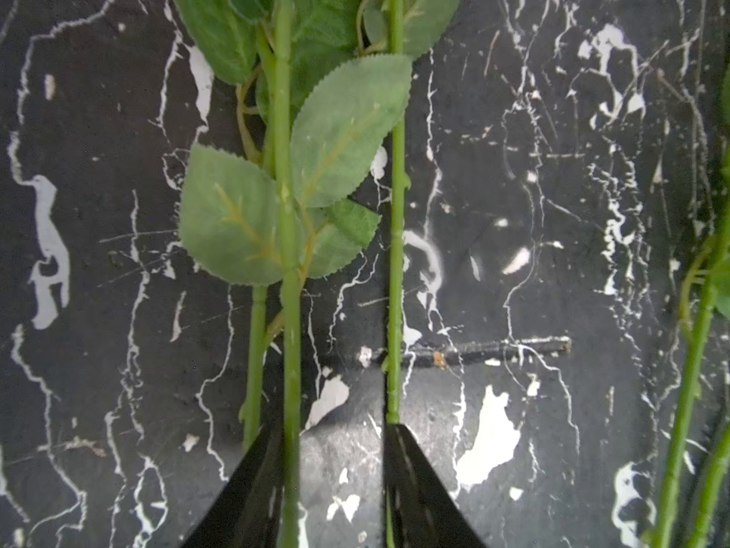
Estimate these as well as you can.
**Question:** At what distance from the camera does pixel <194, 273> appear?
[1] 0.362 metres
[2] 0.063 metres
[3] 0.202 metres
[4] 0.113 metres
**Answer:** [4]

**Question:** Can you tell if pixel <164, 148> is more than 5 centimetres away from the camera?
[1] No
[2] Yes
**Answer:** [2]

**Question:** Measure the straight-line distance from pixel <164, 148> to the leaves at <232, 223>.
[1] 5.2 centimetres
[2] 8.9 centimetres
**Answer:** [1]

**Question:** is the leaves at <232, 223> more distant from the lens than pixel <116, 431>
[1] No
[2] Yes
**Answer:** [1]

